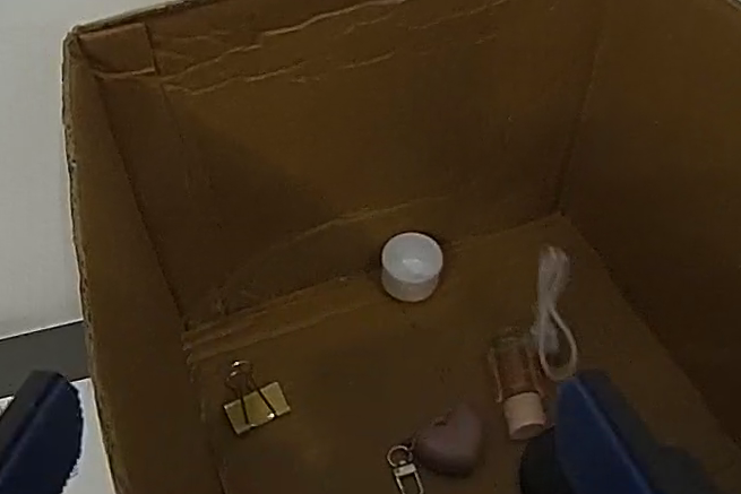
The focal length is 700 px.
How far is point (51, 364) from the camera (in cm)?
41.3
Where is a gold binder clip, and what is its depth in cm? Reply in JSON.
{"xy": [256, 404], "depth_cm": 36.7}
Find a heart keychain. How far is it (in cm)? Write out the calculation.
Pixel: (446, 443)
Edges: (421, 467), (484, 426)
Apparent span = √((484 - 421)² + (467 - 426)²) = 75 px
True span ≈ 3.8 cm
Depth = focal length · true span / apparent span = 700 · 3.8 / 75 = 35.5 cm
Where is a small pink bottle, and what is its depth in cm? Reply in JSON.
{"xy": [514, 387], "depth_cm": 35.0}
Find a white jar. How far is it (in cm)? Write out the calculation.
Pixel: (412, 265)
Edges: (411, 232), (411, 303)
Apparent span = 303 - 232 = 71 px
True span ≈ 4.2 cm
Depth = focal length · true span / apparent span = 700 · 4.2 / 71 = 41.4 cm
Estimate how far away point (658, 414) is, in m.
0.35
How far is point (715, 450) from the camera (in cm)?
32.3
